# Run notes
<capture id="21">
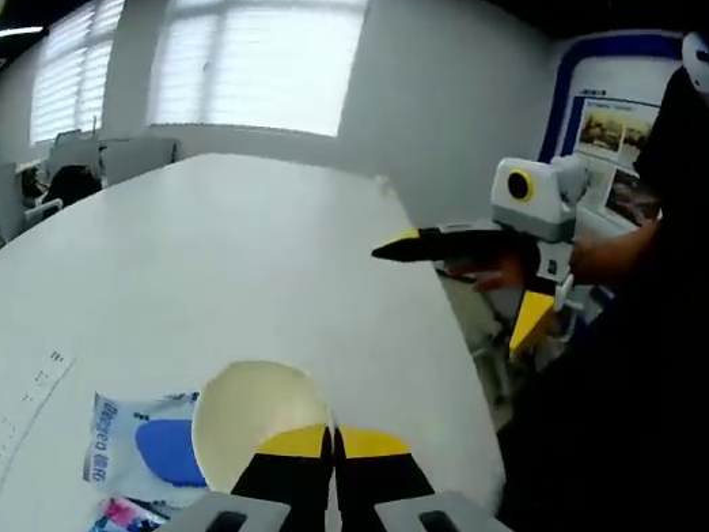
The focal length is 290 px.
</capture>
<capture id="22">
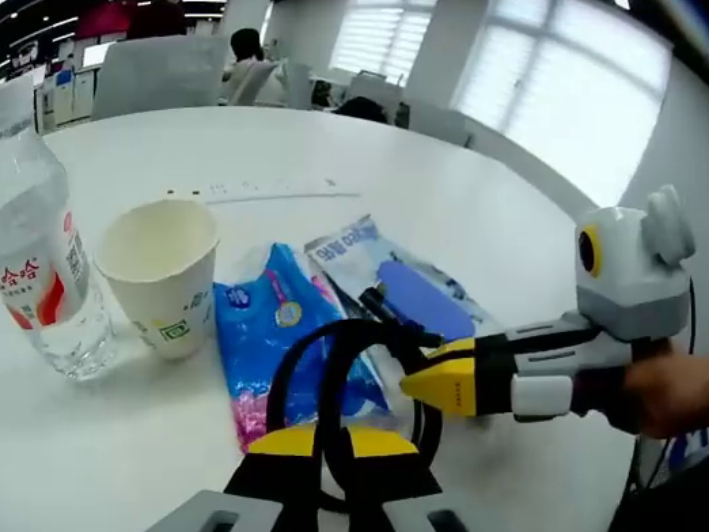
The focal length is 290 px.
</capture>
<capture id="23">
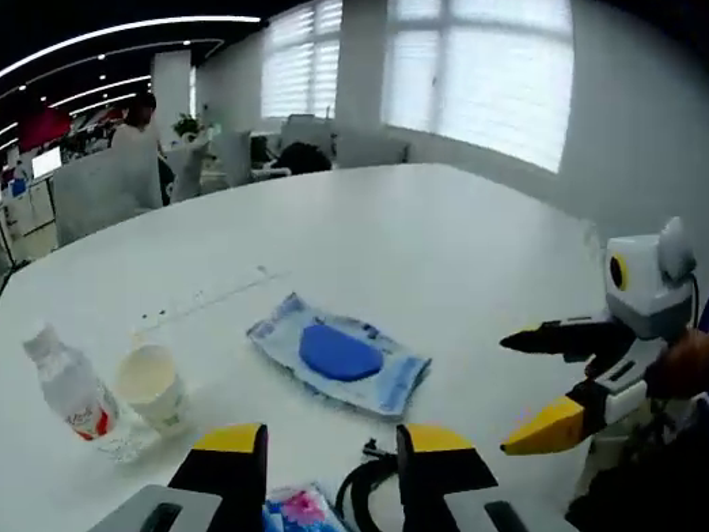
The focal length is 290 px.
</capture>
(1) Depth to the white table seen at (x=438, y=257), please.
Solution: 578 mm
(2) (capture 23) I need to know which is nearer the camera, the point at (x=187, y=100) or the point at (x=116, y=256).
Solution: The point at (x=116, y=256)
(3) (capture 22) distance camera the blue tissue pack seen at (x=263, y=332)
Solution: 186 mm
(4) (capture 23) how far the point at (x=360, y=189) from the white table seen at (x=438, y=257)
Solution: 438 mm
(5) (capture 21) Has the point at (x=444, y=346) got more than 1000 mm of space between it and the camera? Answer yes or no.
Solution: No
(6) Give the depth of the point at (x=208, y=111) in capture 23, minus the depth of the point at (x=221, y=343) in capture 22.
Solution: 4736 mm
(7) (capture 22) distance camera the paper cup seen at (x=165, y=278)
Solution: 115 mm
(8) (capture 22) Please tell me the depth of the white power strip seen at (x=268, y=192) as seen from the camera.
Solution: 366 mm
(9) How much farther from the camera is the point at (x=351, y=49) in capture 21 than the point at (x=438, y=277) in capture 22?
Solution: 1366 mm
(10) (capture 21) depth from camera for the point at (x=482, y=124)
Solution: 1881 mm
